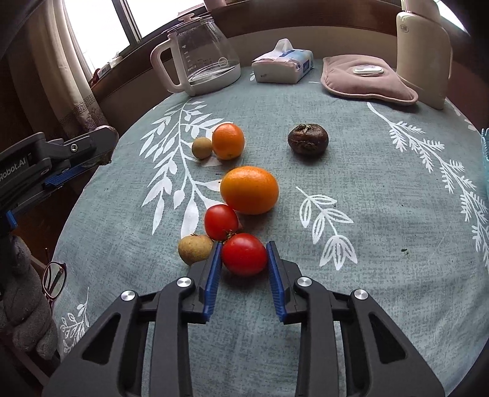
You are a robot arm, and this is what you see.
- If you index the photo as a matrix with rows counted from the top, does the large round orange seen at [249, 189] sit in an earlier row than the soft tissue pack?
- no
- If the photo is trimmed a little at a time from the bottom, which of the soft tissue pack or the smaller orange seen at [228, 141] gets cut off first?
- the smaller orange
